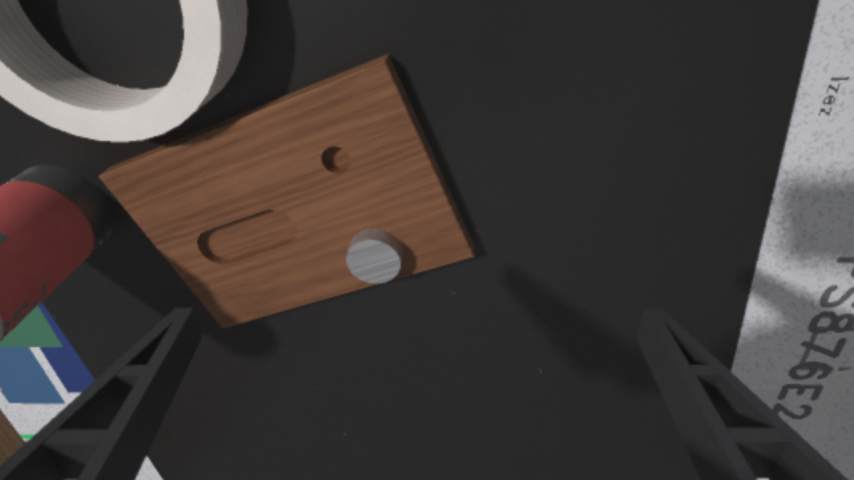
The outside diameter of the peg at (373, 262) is 2.4 centimetres.
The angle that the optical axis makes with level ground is 54 deg.
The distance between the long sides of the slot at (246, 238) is 2.0 centimetres.
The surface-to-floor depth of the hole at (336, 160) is 0.6 centimetres.
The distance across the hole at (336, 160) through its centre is 1.2 centimetres.
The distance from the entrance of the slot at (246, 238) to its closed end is 0.4 centimetres.
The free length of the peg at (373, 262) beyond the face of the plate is 0.9 centimetres.
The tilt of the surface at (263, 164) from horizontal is 0 deg.
